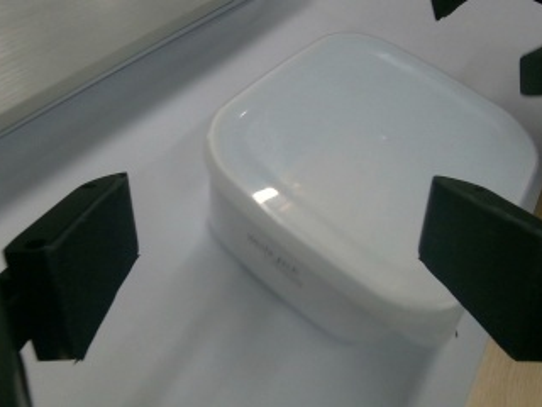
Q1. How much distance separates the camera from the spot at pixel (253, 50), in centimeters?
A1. About 27.3cm

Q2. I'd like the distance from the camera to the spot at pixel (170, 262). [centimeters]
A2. About 17.5cm

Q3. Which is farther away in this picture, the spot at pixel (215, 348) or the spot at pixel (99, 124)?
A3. The spot at pixel (99, 124)

